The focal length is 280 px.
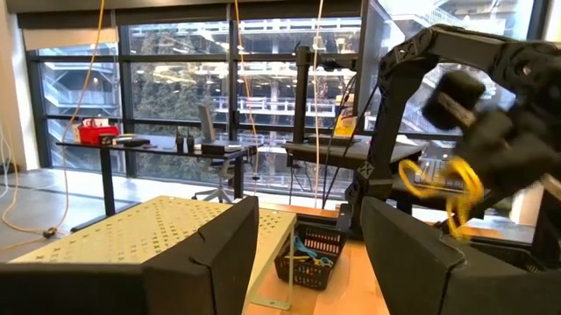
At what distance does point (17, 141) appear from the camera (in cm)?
375.1

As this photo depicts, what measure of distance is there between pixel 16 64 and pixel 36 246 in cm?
291.6

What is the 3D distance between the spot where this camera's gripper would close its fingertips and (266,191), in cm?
310.3

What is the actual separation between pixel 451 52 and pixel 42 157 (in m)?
5.196

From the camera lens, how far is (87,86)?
373.3 centimetres

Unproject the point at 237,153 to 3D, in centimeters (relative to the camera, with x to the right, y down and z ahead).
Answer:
(-34.2, -5.0, 211.2)

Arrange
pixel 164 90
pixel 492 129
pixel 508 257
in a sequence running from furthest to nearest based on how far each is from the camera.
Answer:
1. pixel 164 90
2. pixel 508 257
3. pixel 492 129

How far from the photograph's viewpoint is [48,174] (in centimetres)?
391.8

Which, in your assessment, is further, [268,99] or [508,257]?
[268,99]

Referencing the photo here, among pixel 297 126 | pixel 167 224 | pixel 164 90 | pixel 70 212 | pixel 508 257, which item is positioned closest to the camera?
pixel 167 224

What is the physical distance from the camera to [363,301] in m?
0.455

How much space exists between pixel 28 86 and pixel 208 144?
11.614 ft

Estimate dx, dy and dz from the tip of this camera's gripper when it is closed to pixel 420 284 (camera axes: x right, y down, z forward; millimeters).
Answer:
(23, 11, -42)

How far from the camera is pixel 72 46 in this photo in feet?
12.061

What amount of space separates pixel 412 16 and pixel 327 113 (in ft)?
4.376

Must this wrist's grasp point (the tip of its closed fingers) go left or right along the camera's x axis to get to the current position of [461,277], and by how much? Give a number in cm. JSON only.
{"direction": "right", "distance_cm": 2.5}

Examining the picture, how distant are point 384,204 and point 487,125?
0.698 feet

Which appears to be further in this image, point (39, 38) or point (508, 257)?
point (39, 38)

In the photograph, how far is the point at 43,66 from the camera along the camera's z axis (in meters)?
3.854

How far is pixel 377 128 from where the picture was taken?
0.588m

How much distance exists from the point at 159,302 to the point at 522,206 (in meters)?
3.625

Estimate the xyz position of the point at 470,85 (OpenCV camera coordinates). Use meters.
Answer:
(0.193, -0.077, 0.290)

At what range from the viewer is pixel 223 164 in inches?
109.07

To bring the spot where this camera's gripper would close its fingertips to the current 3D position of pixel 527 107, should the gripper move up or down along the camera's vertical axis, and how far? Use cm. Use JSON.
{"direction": "up", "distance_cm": 6.9}

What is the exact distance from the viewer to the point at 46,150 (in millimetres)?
4026

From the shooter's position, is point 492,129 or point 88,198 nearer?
point 492,129

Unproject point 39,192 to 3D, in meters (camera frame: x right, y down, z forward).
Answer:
(-2.822, 0.369, 3.256)
